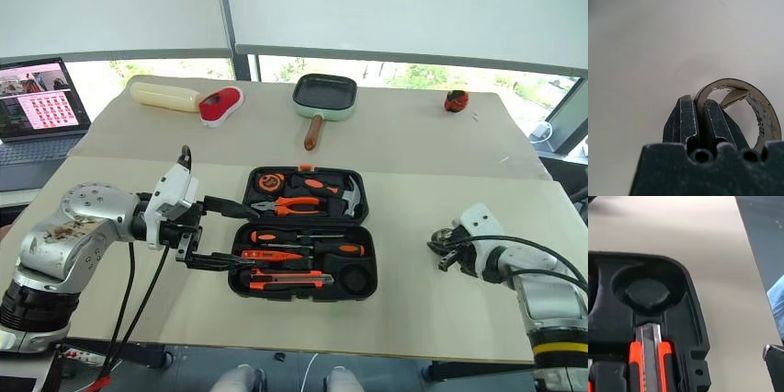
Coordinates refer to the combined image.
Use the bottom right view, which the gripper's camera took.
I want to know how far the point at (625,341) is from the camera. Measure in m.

Maybe 0.248 m.

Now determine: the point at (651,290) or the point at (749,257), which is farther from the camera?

The point at (749,257) is further away.

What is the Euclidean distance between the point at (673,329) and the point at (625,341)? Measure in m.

Around 0.035 m.

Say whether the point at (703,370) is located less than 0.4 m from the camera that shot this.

yes

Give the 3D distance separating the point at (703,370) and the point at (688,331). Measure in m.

Just about 0.039 m.

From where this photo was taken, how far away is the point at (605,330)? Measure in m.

It's roughly 0.246 m from the lens.

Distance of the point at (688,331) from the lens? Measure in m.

0.254 m.

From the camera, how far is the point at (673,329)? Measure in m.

Depth: 0.254 m.

